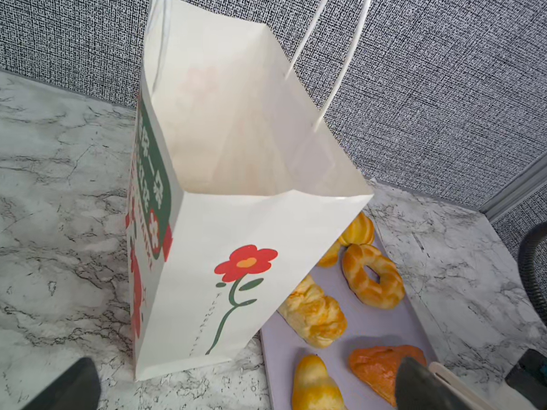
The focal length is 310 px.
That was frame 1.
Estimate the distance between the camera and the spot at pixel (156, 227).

16.4cm.

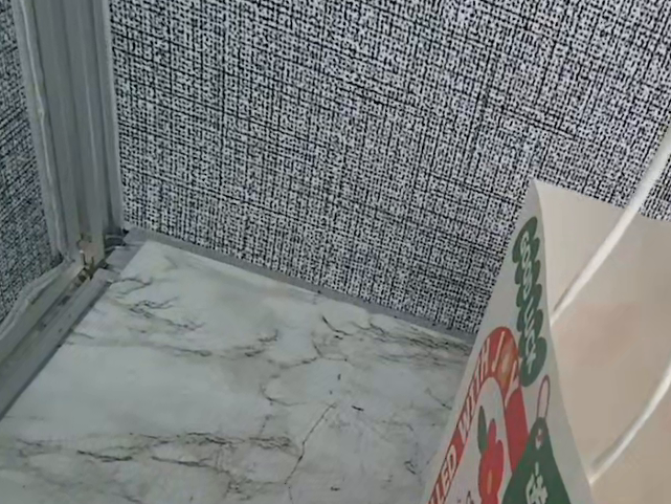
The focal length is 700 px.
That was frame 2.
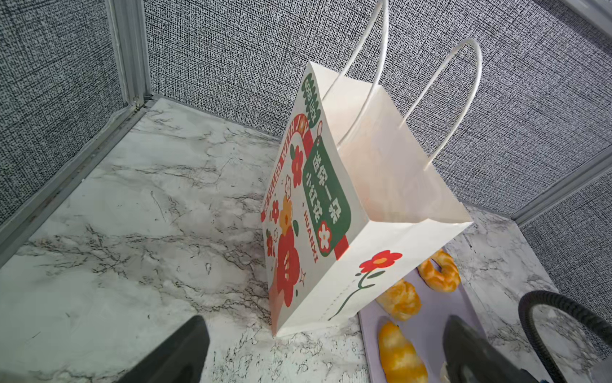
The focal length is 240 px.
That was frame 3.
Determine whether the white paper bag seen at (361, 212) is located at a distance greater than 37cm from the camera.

No.

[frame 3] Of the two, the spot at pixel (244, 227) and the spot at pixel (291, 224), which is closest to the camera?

The spot at pixel (291, 224).

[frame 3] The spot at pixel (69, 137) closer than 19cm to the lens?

No.

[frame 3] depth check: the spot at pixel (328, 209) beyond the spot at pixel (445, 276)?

No.

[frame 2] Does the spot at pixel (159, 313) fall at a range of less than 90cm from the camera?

Yes.

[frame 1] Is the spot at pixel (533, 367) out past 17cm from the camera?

Yes.

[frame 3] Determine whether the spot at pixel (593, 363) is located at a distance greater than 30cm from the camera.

Yes.

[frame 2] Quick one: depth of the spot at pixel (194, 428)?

49.5cm.

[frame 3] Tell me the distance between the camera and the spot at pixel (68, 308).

28.5cm.

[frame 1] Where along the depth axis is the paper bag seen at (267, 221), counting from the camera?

16.1cm.

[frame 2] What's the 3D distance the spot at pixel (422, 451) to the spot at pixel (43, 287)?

32.4cm.

